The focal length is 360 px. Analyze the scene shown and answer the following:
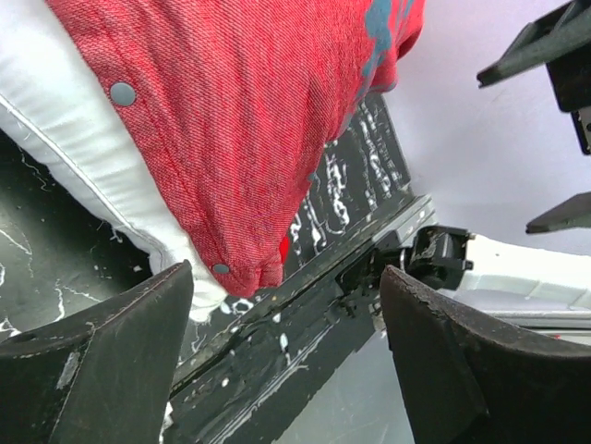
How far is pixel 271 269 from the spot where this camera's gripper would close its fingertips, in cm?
15.0

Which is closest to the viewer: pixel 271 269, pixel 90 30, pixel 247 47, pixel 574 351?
pixel 574 351

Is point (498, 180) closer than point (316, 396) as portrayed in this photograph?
No

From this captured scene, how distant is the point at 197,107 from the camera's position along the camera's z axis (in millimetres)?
187

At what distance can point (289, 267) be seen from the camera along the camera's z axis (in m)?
0.45

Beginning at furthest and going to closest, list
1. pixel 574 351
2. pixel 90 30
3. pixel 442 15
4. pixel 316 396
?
pixel 442 15
pixel 316 396
pixel 90 30
pixel 574 351

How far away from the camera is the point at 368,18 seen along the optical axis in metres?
0.26

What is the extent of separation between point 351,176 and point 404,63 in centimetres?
30.6

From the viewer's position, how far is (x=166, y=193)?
20.9cm

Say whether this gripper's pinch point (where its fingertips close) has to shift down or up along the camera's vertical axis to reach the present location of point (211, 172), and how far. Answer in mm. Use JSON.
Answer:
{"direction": "up", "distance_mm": 49}

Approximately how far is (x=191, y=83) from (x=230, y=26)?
3.5cm

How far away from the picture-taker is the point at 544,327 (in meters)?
0.63

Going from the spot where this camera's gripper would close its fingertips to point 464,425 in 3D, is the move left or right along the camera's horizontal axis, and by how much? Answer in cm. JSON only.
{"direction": "right", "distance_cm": 3.9}

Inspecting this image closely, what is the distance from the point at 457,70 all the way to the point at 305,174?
55.4cm

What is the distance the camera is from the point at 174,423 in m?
0.32

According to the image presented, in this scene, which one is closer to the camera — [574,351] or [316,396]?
[574,351]

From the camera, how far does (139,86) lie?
0.18 metres

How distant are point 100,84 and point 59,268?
159mm

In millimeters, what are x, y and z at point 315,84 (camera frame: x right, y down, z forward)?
(17, -89, 231)

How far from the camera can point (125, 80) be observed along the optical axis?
17.4 cm

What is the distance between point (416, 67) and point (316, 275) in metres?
0.49

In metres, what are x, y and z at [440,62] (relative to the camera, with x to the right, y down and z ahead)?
(0.290, -0.310, 0.687)

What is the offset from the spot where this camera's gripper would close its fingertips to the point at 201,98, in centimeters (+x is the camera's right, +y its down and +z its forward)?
(-4.3, -8.4, 3.7)

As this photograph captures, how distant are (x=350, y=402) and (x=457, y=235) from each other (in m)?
0.27

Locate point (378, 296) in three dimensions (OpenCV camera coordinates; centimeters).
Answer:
(14.3, 11.5, 57.8)

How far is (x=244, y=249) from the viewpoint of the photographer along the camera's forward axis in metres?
0.25

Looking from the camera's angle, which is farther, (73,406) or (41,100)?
(41,100)
